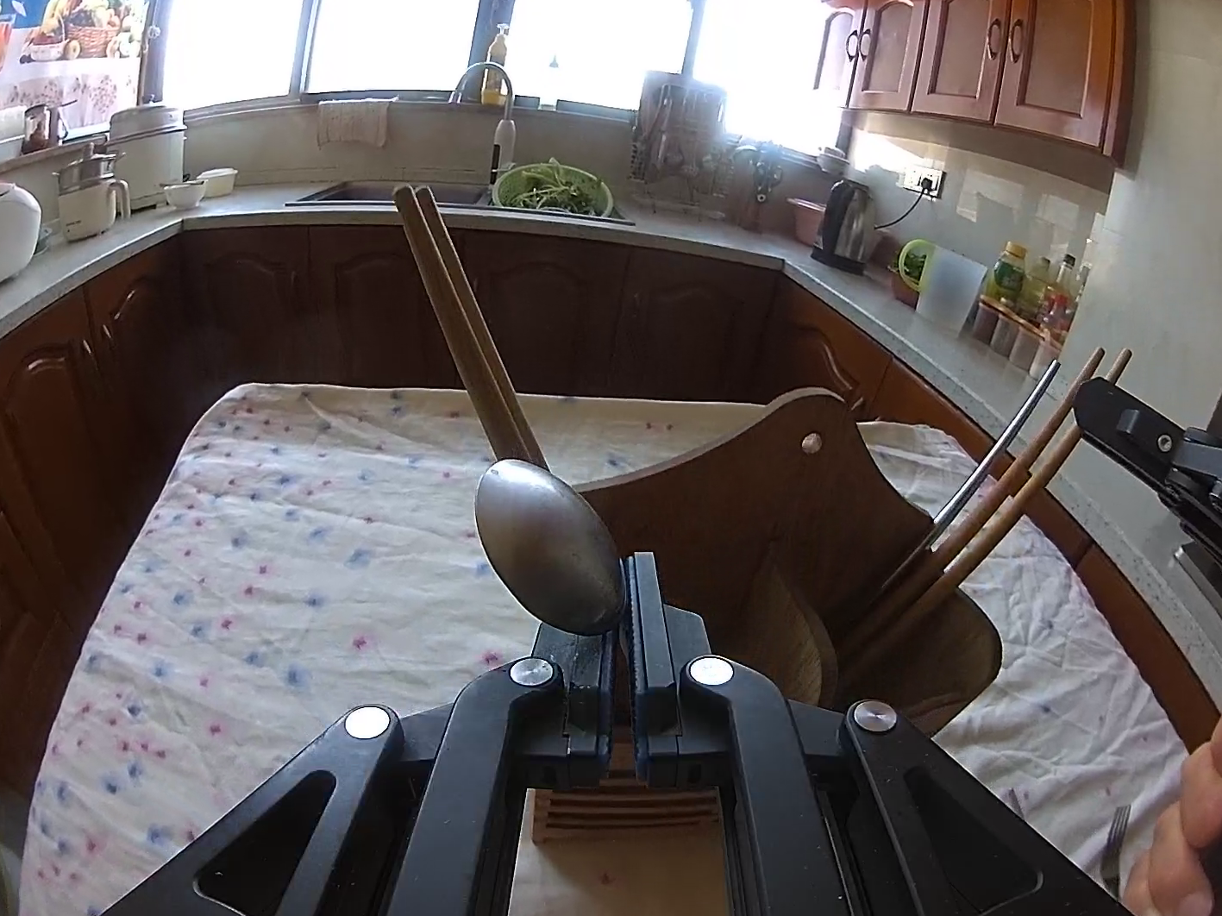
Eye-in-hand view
The metal spoon near x=552, y=550: how long? 0.035 m
